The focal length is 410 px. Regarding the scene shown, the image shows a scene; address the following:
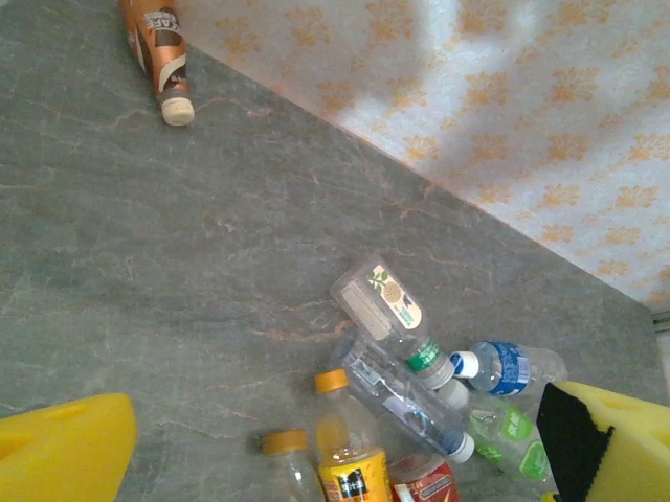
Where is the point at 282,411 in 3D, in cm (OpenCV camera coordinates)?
(-4.7, 15.6, 40.2)

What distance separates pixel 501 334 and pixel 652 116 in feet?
1.060

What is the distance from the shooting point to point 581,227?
65.4 cm

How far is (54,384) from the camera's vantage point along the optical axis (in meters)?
0.327

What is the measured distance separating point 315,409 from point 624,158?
50.0cm

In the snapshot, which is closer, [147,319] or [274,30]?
[147,319]

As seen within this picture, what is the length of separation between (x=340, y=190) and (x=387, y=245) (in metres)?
0.095

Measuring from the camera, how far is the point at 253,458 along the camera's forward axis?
14.76 inches

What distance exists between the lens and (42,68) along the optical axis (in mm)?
416

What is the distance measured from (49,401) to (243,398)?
0.513 feet

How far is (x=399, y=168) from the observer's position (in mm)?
609

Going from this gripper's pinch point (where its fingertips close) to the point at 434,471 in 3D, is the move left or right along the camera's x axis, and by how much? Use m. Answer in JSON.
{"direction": "right", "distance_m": 0.097}

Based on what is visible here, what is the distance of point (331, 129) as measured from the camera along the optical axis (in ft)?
1.885

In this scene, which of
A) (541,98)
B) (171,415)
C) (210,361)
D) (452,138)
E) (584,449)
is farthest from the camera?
(452,138)

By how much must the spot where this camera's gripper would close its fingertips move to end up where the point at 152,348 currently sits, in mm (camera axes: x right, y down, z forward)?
(-161, 53, 276)

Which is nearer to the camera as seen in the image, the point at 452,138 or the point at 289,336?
the point at 289,336

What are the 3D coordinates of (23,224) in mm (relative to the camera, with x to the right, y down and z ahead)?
(-269, -24, 357)

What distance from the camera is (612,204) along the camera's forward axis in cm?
59.9

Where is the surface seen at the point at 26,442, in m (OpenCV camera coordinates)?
(-0.052, 0.033, 0.070)

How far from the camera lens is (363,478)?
353mm

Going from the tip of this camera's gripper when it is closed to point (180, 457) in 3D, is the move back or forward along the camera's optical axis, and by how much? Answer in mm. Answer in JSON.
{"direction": "forward", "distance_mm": 255}

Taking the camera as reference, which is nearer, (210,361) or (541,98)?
(210,361)

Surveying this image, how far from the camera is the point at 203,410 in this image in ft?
1.214

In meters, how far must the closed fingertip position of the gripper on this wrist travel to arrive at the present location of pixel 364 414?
0.317

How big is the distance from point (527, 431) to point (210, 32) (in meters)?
0.607

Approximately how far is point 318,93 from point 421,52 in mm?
145

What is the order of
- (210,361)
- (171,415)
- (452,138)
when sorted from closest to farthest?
(171,415), (210,361), (452,138)
